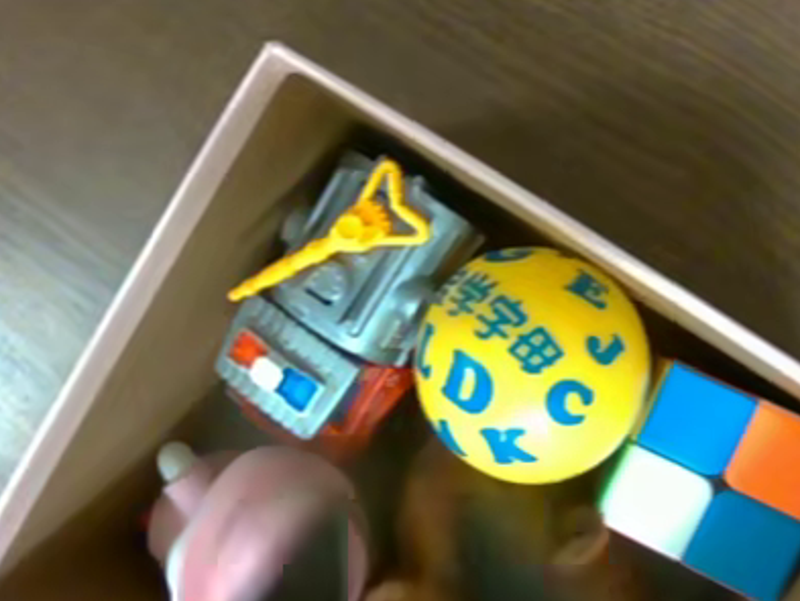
### How much is the width of the yellow ball?
5.9 centimetres.

### distance from camera to the colourful cube at pixel (719, 489)?
17.5 centimetres.

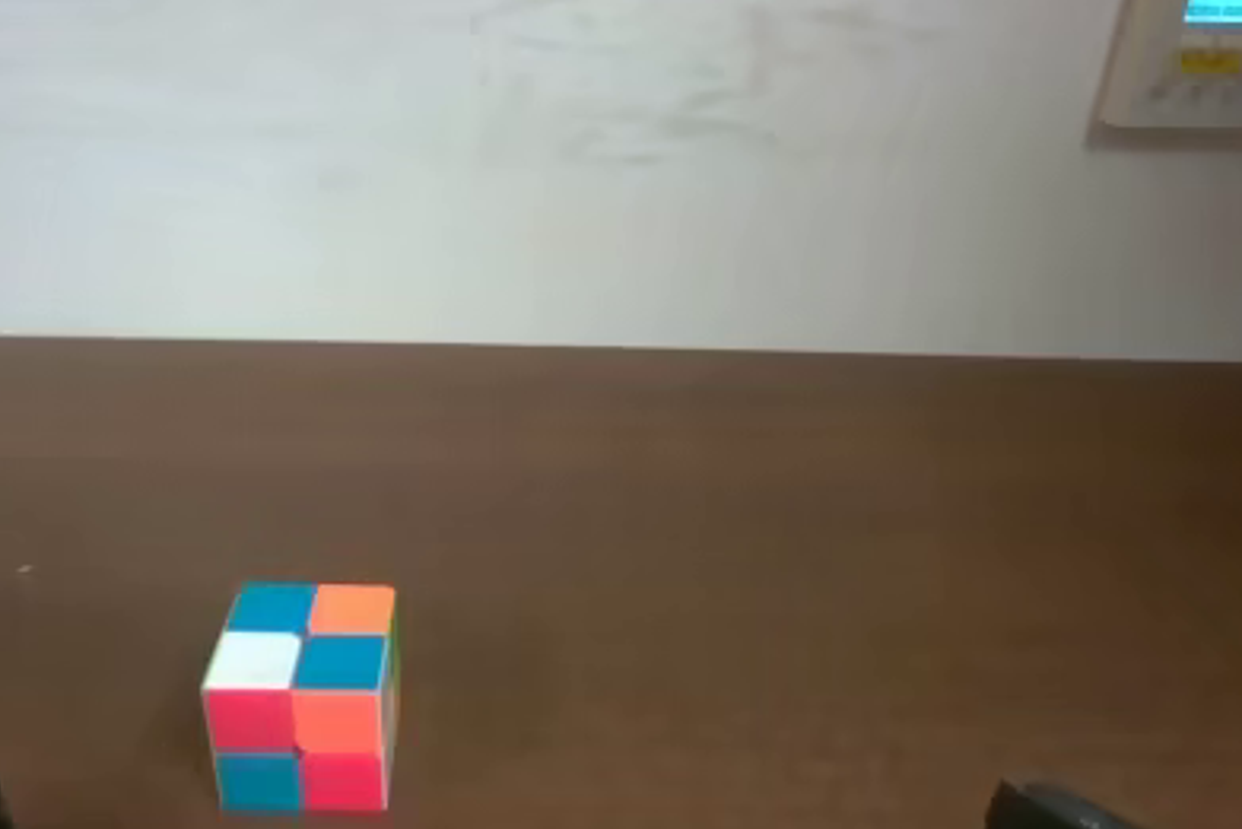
### How much is the width of the cube at pixel (306, 665)?
5.3 centimetres.

### distance from camera to the cube at pixel (306, 665)?
29.5 centimetres.

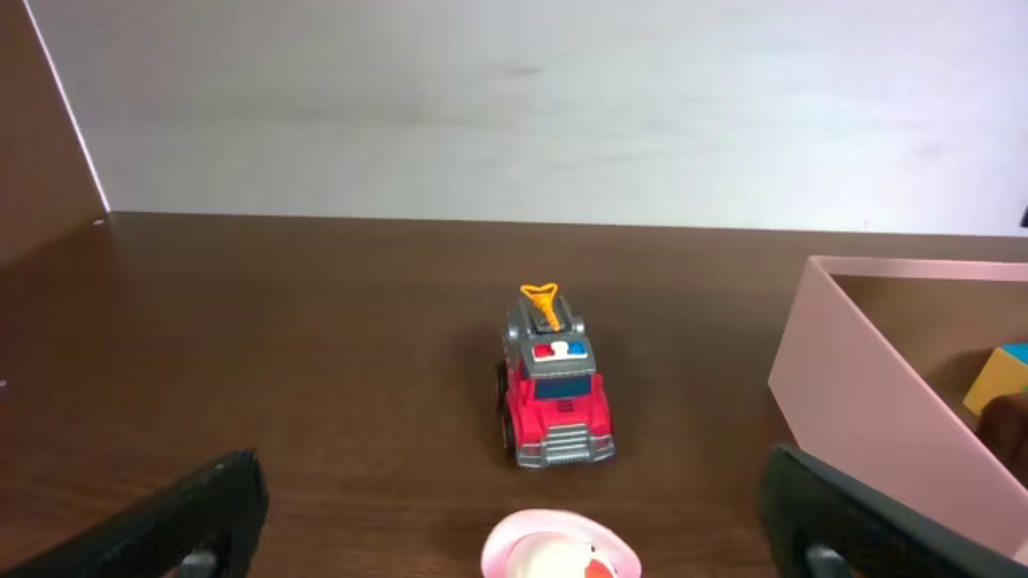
### distance from camera to the red fire truck?
29.7 centimetres.

